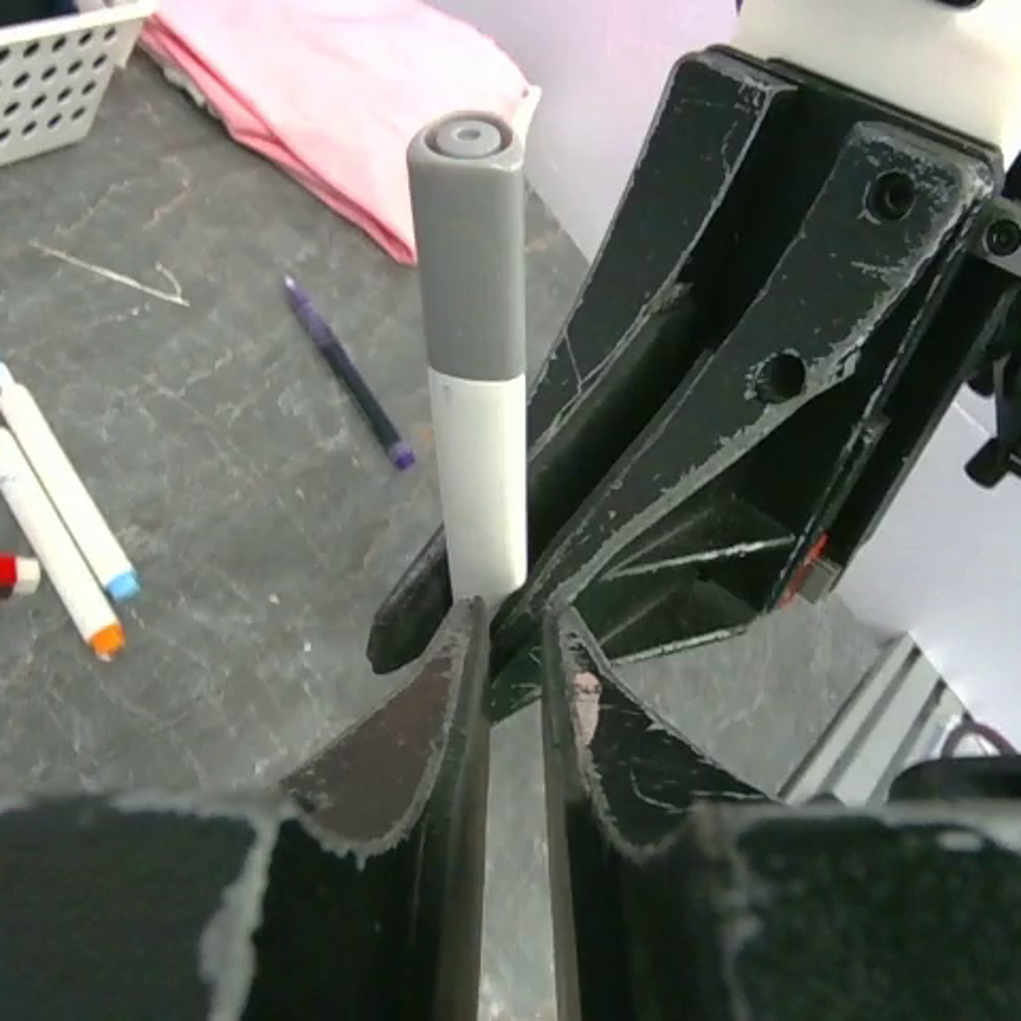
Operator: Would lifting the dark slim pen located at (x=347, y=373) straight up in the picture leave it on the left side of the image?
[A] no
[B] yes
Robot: [B]
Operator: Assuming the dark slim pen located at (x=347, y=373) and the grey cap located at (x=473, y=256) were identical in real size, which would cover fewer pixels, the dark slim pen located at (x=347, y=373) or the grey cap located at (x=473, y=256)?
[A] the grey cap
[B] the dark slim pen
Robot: [B]
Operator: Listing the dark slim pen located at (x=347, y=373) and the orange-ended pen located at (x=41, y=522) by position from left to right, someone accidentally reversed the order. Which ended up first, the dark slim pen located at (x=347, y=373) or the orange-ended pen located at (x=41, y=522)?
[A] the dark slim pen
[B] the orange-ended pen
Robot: [A]
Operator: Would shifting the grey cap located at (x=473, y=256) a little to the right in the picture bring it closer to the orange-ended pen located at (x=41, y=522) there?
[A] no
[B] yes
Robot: [A]
